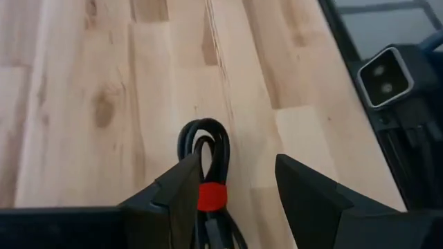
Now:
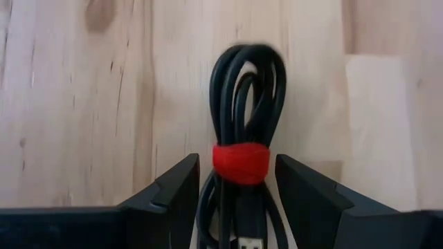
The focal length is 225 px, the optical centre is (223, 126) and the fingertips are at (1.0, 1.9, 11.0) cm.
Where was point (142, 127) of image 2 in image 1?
[138, 183]
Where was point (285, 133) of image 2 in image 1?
[240, 172]
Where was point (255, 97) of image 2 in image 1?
[211, 152]
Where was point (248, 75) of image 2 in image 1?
[202, 137]
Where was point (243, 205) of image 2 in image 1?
[211, 226]
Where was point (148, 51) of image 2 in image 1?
[137, 132]
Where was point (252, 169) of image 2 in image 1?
[214, 200]
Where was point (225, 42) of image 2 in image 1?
[189, 117]
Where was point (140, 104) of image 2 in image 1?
[135, 168]
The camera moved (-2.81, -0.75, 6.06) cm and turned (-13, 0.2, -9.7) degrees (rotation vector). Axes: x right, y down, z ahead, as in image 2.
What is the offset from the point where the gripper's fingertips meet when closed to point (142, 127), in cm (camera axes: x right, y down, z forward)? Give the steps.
In image 1: (138, 183)
Lens distortion: small, but there's too little parallax to triangulate reliably
Depth ~ 12.6 cm
Right of the camera = (x - centre x) * depth / focal length = (142 - 223) * 12.6 / 225 = -4.5 cm
Down from the camera = (y - centre y) * depth / focal length = (127 - 126) * 12.6 / 225 = 0.1 cm
Offset = (right, down, depth) - fingertips = (-4.5, 0.1, 12.6) - (1.0, 1.9, 11.0) = (-5.5, -1.8, 1.6) cm
Would closing now pinch that exact spot? no
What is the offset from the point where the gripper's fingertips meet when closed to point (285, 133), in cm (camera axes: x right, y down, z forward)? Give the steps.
In image 1: (240, 172)
Lens distortion: small
Without the rotation = (240, 172) rotated by (13, -0.2, 9.7) degrees = (235, 123)
Shift in x = 235 - 285 = -50 px
Pixels from centre = 235 - 223 = 12 px
Depth = (focal length * move right - pixels from centre * move ahead) / shift = (225 * (-2.81) - 12 * 6.06) / (-50) = (-632.25 - 72.72) / (-50) = -704.97 / (-50) = 14.1 cm
Right of the camera = (x - centre x) * depth / focal length = (285 - 223) * 14.1 / 225 = 3.9 cm
Down from the camera = (y - centre y) * depth / focal length = (133 - 126) * 14.1 / 225 = 0.4 cm
Offset = (right, down, depth) - fingertips = (3.9, 0.4, 14.1) - (1.0, 1.9, 11.0) = (2.9, -1.5, 3.1) cm
Would closing now pinch that exact spot? no
